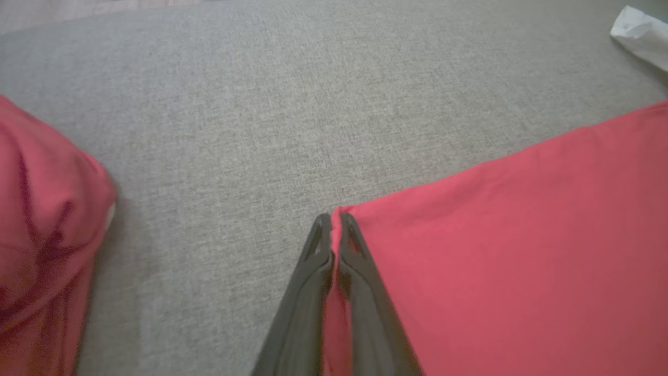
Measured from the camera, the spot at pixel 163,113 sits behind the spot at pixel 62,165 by 5.1 centimetres.
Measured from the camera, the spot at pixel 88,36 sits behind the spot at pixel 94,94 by 2.7 centimetres.
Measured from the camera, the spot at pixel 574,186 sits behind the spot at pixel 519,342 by 2.8 centimetres.
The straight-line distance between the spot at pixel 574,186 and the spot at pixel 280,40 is 17.8 centimetres.
